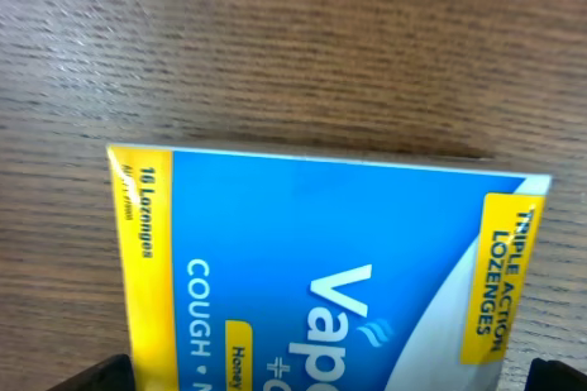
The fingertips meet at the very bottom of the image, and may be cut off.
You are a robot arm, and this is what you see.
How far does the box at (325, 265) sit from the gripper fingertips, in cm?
approx 3.4 cm

